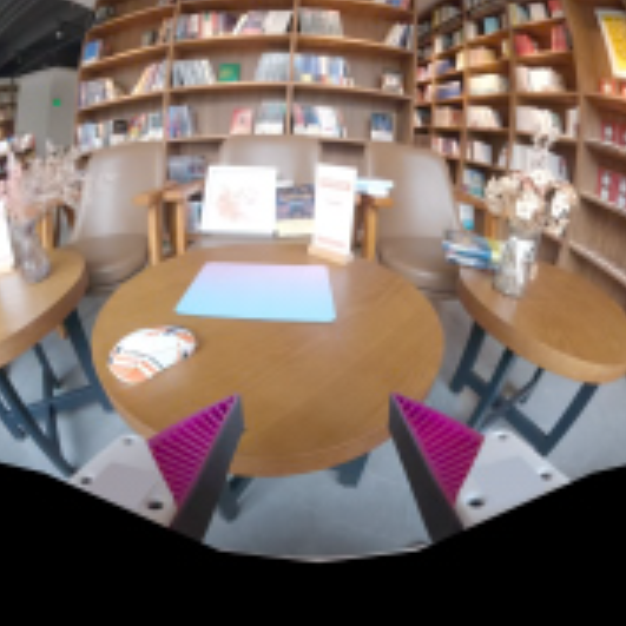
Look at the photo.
farther-by the chair near <404, 213> vs the light blue mat near <259, 291>: 70.8 cm.
farther-by point <153, 86> vs the round wooden table near <313, 383>: 110.6 cm.
farther-by point <390, 47> vs point <447, 433>: 132.9 cm.
